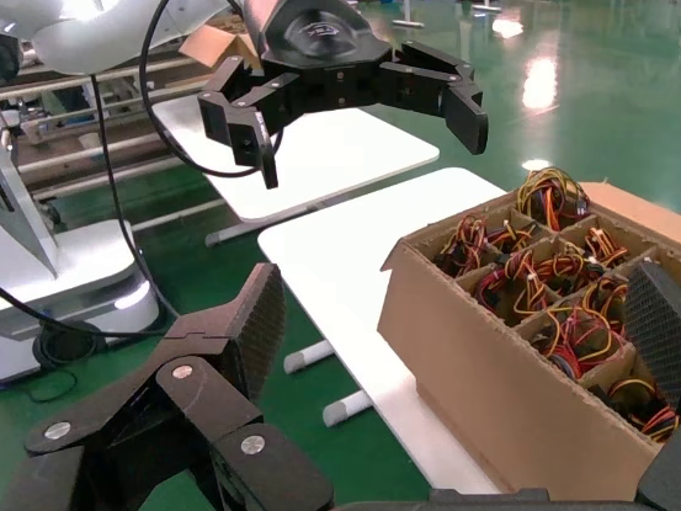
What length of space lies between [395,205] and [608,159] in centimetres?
193.0

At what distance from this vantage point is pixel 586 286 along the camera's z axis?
561mm

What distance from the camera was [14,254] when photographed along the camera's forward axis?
168.8 cm

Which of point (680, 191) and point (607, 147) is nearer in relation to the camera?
point (680, 191)

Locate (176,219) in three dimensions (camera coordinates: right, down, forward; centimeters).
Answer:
(-73.5, -16.4, 257.6)

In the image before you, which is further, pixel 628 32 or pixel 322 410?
pixel 628 32

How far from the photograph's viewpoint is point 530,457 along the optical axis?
474mm

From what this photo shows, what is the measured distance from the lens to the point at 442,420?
737 millimetres

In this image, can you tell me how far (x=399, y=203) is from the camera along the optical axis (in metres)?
1.259

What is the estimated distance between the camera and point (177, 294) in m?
2.090

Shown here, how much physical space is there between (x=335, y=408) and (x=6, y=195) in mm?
1102

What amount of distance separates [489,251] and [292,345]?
123.9 centimetres

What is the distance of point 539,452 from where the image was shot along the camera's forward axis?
1.522ft

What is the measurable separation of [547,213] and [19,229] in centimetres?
155.3

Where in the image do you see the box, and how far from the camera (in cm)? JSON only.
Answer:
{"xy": [483, 356], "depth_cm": 52.4}

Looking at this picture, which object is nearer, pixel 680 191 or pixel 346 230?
pixel 346 230

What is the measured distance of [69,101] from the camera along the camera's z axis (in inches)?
107.08

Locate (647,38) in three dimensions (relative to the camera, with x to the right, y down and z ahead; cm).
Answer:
(278.0, -198.0, 450.8)
